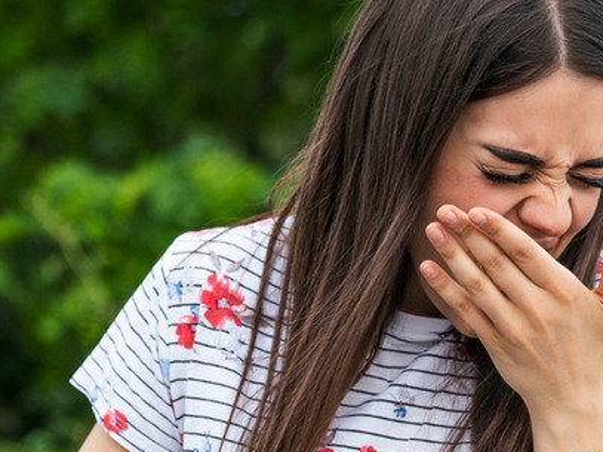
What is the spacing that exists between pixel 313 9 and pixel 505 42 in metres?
2.79

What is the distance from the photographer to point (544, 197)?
1372 millimetres

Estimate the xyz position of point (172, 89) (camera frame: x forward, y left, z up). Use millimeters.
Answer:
(4292, 393, 416)

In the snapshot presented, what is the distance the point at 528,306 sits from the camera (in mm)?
1290

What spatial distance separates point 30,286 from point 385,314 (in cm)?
270

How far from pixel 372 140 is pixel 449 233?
0.60 ft

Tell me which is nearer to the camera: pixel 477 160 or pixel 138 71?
pixel 477 160

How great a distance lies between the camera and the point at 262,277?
156cm

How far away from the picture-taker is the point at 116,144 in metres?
4.24

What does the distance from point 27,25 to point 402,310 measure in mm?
2944

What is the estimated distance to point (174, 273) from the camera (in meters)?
1.54

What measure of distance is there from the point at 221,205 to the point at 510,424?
7.35 feet

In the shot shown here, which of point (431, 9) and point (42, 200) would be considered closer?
point (431, 9)

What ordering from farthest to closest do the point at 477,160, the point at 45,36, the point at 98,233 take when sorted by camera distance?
the point at 45,36
the point at 98,233
the point at 477,160

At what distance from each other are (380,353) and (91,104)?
2830 mm

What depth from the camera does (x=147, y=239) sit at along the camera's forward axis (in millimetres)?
3669

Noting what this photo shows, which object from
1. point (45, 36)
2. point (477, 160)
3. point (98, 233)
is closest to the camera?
point (477, 160)

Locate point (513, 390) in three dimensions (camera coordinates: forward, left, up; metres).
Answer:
(1.43, -0.22, -0.17)

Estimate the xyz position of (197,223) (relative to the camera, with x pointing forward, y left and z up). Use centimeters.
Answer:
(363, 27, 1)

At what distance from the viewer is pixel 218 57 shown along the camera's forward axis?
171 inches

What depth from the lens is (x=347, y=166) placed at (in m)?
1.51

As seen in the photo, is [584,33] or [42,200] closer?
[584,33]

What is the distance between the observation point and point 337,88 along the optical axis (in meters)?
1.53
